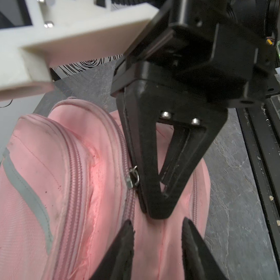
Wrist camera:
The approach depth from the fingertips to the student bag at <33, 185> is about 3.9 centimetres.
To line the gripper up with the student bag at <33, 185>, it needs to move 9.3 centimetres to the left.
